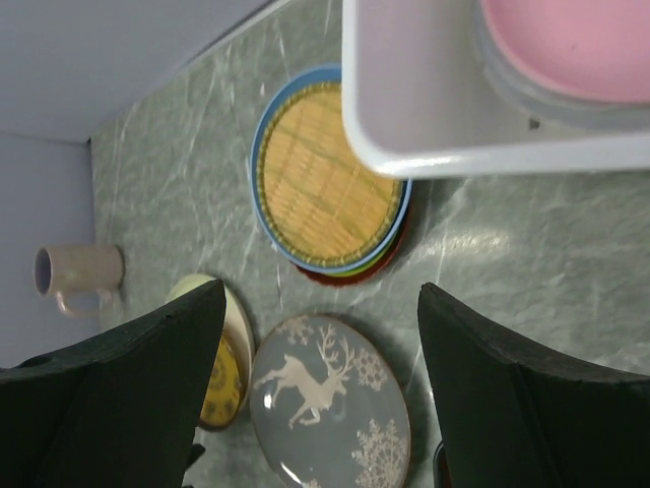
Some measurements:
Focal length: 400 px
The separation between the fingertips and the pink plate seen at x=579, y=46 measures 23.4 cm.
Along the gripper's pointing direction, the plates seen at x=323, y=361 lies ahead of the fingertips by 9.7 cm.
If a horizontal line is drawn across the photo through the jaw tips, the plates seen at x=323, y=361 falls below it.
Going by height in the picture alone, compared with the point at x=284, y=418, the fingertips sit higher.
